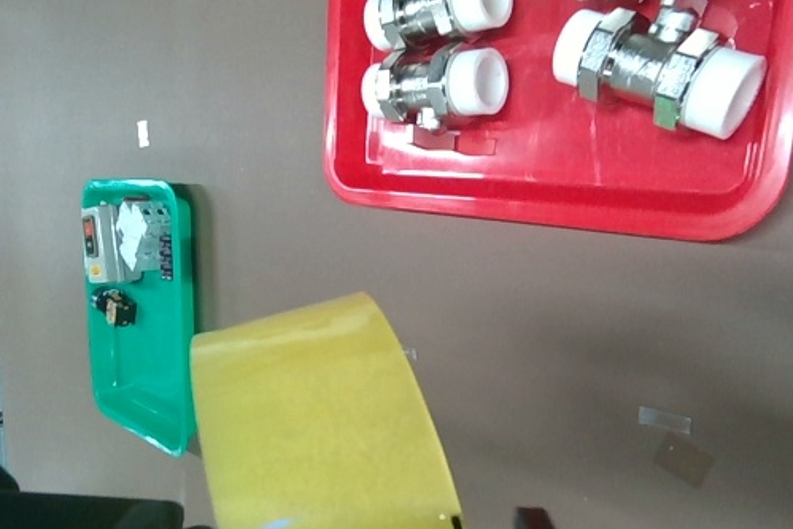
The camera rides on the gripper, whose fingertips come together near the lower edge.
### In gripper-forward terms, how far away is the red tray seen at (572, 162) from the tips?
about 24.0 cm

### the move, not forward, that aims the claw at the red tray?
13.0 cm right, 11.9 cm up

